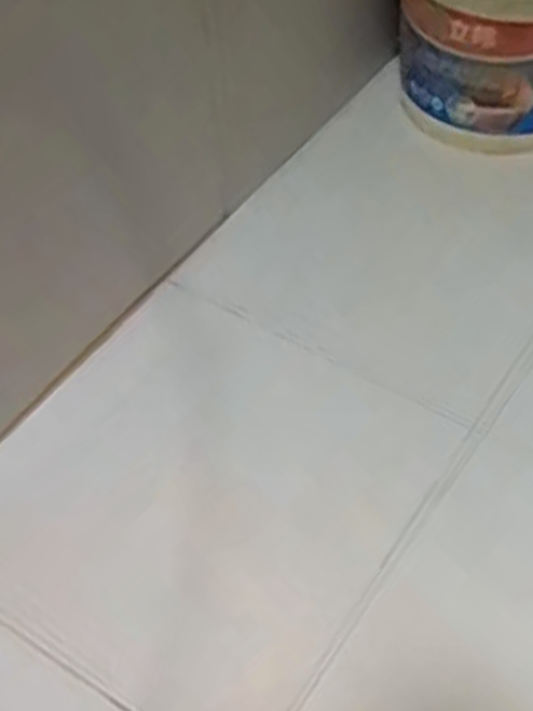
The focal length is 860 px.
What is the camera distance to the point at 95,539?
0.616 meters

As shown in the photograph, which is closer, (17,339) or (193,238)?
(17,339)

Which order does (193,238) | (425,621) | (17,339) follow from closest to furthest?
1. (425,621)
2. (17,339)
3. (193,238)

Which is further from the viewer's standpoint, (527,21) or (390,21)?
(390,21)

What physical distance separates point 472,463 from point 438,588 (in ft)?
0.321

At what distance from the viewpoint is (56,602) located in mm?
591

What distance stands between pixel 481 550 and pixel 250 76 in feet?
1.449

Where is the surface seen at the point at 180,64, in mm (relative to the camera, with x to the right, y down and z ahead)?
(-66, -226, 689)

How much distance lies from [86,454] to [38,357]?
0.260 ft

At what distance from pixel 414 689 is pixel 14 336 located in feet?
1.179

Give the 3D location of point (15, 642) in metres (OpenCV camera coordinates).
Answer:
(-0.165, 0.190, 0.574)

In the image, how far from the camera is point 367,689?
52.4 cm

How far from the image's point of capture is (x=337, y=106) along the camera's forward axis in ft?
2.818

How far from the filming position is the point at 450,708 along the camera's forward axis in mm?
518

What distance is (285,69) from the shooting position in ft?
2.547

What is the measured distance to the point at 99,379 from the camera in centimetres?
68.7

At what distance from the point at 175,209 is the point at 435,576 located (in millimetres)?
377

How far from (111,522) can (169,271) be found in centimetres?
23.6

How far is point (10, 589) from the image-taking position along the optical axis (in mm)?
595

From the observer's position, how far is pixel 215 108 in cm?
73.7

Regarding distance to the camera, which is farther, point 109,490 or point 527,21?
point 527,21

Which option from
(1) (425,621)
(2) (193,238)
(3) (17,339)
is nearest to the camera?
(1) (425,621)

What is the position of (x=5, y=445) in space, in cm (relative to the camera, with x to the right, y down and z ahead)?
(-19.3, 6.7, 65.5)
